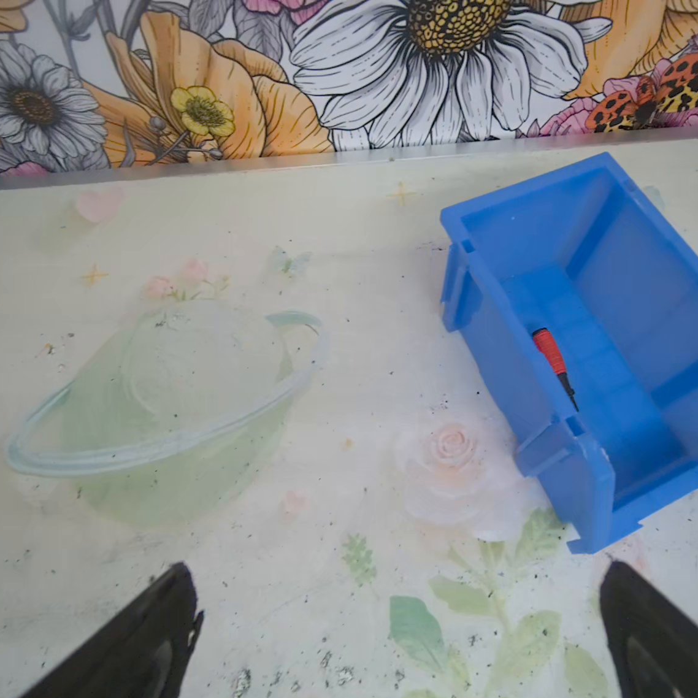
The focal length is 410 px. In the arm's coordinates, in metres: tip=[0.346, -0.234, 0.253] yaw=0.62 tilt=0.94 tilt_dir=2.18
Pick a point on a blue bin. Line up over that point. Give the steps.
Blue bin: pixel (568, 256)
Spot straight below the gripper: (395, 588)
Gap right in the picture ≈ 0.170 m
Gap up in the picture ≈ 0.268 m
Picture right, in the arm's axes = (cos(yaw), sin(yaw)) = (cos(0.62), sin(0.62)) = (0.814, 0.581)
Picture up, in the arm's axes = (-sin(yaw), cos(yaw)) = (-0.581, 0.814)
Move = gap right × picture right + gap up × picture up = 0.170 × (0.814, 0.581) + 0.268 × (-0.581, 0.814) = (-0.017, 0.317) m
Goal = tip + move = (0.346, -0.234) + (-0.017, 0.317) = (0.329, 0.083) m
Length of the move = √((-0.017)² + 0.317²) = 0.317 m
Lined up before the move (within 0.02 m)? 0.317 ≥ 0.02, so no
